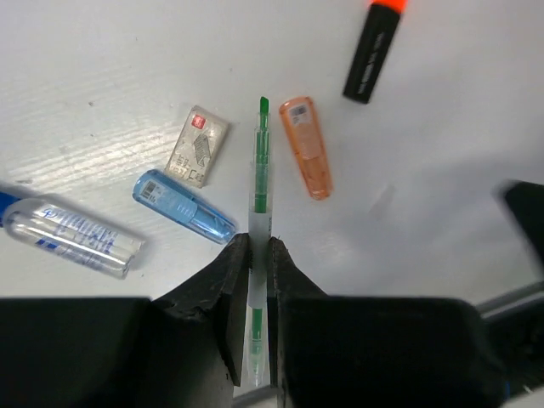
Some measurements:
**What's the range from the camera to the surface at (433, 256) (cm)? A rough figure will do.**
32 centimeters

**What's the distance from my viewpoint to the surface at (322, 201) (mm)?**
290 millimeters

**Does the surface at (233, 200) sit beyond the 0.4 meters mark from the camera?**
No

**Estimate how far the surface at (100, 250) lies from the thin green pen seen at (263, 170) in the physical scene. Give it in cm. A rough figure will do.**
17 centimeters

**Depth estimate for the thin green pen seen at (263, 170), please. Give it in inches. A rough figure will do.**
5 inches

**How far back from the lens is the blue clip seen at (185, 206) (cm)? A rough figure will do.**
26 centimeters

